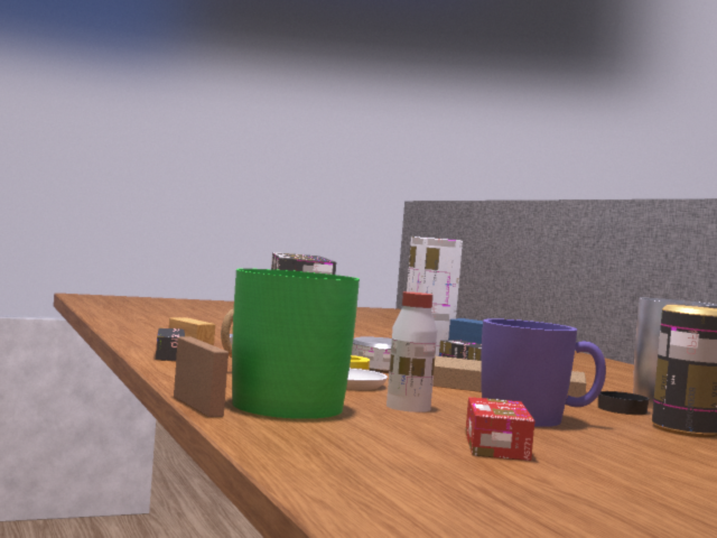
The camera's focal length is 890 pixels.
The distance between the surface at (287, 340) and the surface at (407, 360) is 14 cm.
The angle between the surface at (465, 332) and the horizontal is 90°.
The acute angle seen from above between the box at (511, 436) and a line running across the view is 87°.
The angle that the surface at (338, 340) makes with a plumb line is 2°.
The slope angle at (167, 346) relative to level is 90°.
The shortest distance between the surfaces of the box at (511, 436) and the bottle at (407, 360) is 9 cm.
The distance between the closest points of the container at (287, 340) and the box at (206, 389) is 2 cm.
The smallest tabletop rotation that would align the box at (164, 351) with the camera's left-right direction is 79°.
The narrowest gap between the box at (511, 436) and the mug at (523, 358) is 6 cm.
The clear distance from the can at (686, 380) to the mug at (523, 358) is 6 cm.
